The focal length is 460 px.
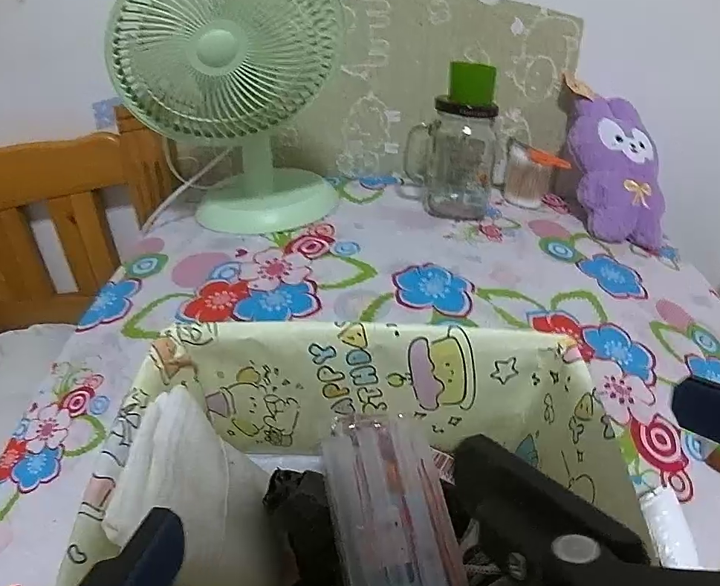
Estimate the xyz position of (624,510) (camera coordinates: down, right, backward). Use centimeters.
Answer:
(7.2, 9.7, -13.1)

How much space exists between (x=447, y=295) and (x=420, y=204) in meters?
0.200

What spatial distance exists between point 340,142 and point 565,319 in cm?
39.3

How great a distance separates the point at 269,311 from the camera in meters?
0.371

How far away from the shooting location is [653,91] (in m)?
0.545

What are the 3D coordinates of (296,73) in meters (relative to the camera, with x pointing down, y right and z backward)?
(-0.200, -0.054, -0.377)

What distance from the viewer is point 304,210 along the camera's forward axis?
0.508 metres

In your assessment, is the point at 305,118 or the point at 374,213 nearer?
the point at 374,213

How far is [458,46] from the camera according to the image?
0.542 metres

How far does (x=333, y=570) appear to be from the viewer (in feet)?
0.487

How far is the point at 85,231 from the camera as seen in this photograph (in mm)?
636

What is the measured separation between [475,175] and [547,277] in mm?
143

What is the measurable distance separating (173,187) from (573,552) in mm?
663

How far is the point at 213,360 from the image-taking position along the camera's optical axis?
202 mm

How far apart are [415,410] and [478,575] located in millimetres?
88

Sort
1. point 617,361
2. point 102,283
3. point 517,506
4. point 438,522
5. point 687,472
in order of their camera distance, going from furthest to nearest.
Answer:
point 102,283
point 617,361
point 687,472
point 438,522
point 517,506

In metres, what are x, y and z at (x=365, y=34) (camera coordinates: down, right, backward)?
(-0.345, 0.011, -0.535)

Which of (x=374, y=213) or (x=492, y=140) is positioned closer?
(x=492, y=140)

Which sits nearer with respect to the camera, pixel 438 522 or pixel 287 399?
pixel 438 522

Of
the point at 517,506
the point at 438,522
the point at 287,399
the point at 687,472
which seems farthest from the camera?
the point at 687,472

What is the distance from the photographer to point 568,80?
0.540 m

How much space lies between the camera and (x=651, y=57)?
0.516 metres

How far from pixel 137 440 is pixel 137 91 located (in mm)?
355
